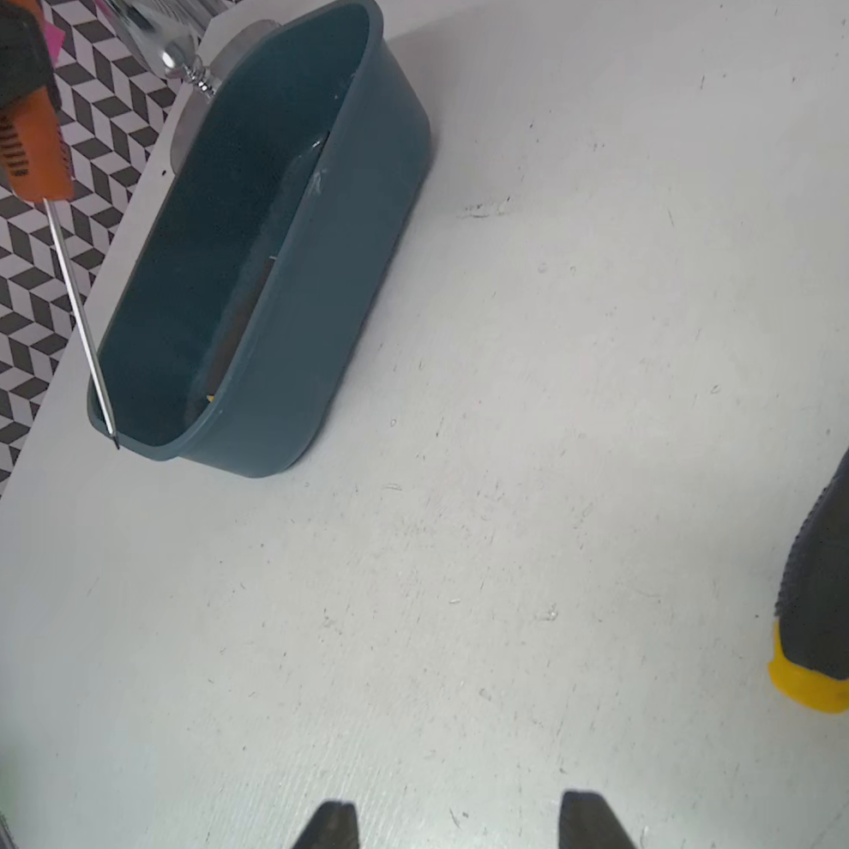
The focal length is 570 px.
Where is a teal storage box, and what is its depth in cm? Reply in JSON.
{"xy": [352, 147], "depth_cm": 27.1}
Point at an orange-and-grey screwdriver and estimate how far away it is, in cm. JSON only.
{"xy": [27, 136], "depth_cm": 16.2}
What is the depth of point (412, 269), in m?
0.30
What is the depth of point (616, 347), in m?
0.22
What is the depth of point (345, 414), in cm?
29.6
